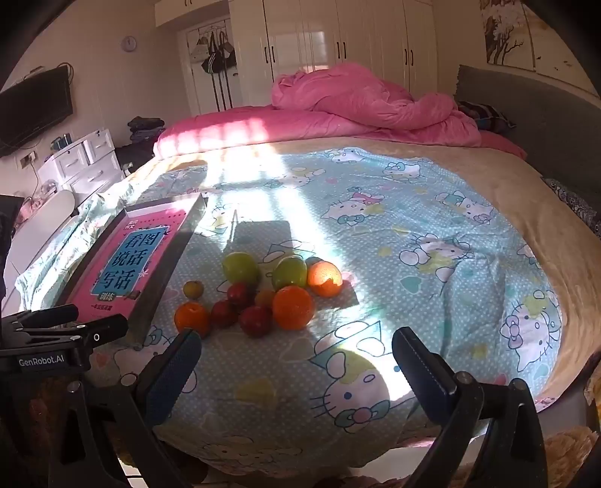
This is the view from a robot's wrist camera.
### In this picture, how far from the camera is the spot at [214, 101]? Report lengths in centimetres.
258.8 cm

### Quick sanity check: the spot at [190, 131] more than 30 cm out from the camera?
Yes

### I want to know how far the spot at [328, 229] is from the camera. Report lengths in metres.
0.330 m

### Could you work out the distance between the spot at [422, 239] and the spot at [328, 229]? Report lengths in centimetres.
14.2 cm

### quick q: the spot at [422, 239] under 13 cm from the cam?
No

